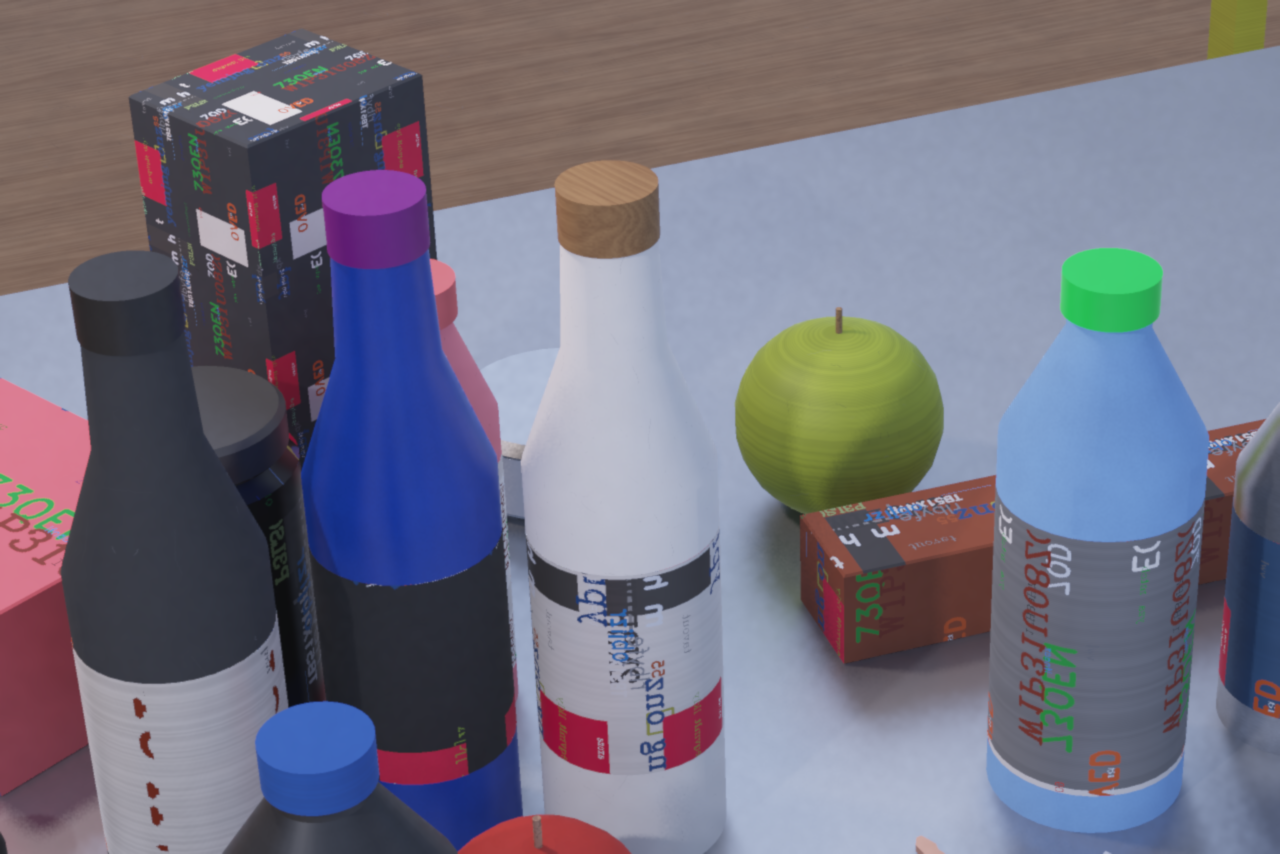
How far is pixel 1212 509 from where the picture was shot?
1009mm

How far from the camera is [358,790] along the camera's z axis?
69.5 centimetres

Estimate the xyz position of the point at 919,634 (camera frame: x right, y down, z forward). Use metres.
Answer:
(0.100, 0.074, 0.995)

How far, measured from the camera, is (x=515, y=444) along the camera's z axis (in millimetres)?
1063

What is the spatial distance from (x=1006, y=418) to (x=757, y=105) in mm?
2391

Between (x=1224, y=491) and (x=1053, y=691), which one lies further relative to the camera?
(x=1224, y=491)

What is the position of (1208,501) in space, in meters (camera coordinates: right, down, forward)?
(0.205, 0.027, 1.007)

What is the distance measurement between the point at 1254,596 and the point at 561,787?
0.235m

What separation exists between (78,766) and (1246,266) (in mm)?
573

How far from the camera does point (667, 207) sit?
131.2 cm

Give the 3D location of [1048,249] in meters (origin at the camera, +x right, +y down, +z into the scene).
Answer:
(0.184, -0.080, 1.261)

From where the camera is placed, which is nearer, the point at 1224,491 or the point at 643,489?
the point at 643,489

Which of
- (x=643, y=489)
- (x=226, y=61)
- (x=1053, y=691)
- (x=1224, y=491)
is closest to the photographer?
(x=643, y=489)

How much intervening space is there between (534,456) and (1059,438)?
0.159 meters

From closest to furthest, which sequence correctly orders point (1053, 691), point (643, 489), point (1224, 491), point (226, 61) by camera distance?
point (643, 489), point (1053, 691), point (226, 61), point (1224, 491)

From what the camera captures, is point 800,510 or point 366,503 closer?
point 366,503

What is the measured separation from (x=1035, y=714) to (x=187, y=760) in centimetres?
26.9

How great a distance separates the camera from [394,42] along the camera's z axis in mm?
3430

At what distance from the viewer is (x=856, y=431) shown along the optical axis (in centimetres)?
102.8

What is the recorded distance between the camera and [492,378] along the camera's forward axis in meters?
1.106

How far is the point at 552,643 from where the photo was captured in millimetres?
863

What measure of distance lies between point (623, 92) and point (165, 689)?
8.278ft

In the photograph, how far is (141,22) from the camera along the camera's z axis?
3.515 meters
